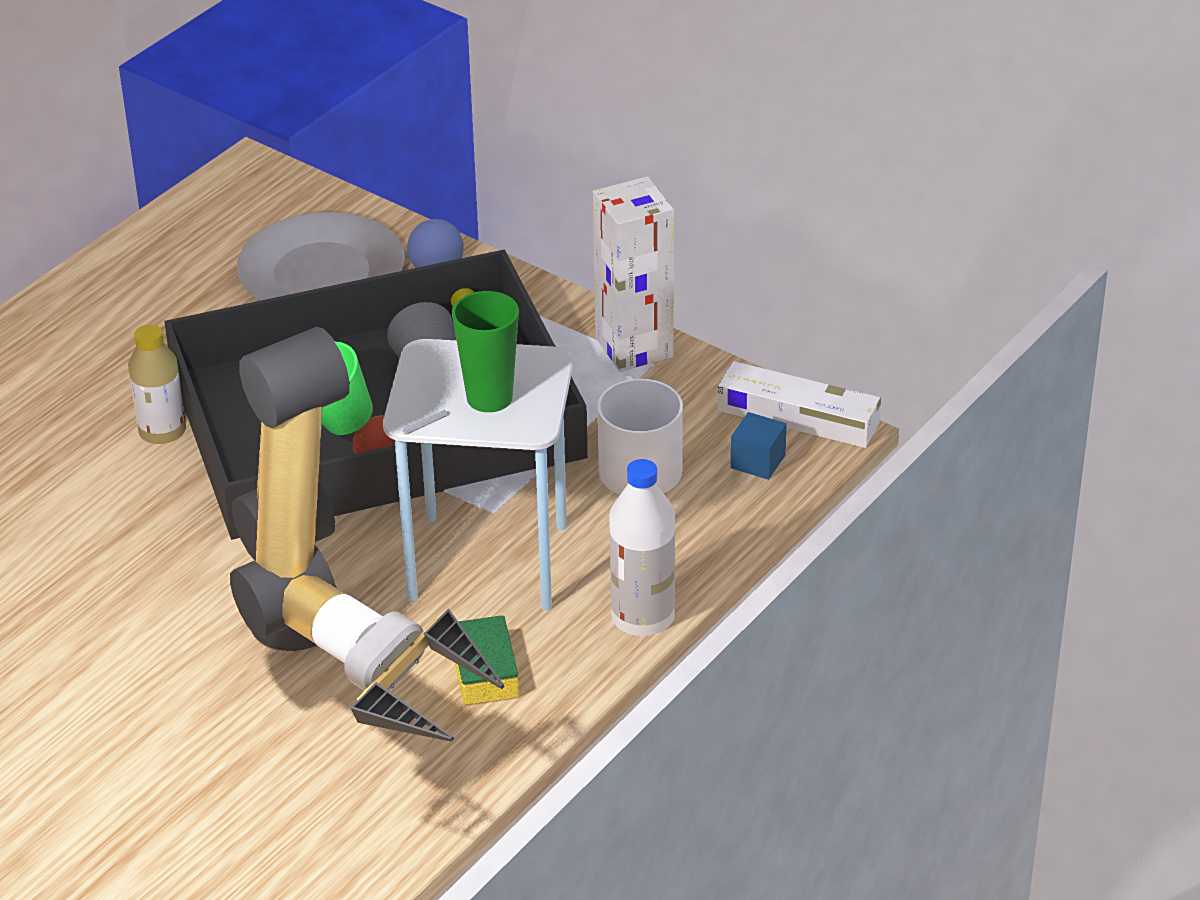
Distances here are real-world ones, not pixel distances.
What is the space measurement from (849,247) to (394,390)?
2.047m

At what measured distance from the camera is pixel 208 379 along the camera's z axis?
328.2 cm

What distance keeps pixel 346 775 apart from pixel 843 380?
190.2cm

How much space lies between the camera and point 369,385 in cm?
327.0

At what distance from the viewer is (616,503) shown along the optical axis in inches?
113.69

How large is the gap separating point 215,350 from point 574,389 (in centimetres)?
43.6

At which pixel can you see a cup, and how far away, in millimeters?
[487, 348], 2807 millimeters

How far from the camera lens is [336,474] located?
10.075ft

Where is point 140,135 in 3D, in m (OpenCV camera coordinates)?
(-0.717, -0.491, 4.516)

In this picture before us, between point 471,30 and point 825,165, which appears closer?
point 825,165

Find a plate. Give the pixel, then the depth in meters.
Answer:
(316, 254), 3.458 meters

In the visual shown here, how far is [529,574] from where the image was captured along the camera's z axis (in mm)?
3033

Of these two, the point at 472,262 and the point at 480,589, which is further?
the point at 472,262

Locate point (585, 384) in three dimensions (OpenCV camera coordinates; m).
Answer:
(-0.016, -0.074, 3.268)

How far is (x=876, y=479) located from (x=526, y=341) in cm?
74.1

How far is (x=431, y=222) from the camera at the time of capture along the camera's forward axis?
11.149 ft

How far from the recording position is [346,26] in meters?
4.523

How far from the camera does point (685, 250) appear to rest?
4828 millimetres

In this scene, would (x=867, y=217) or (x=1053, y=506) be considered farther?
(x=867, y=217)
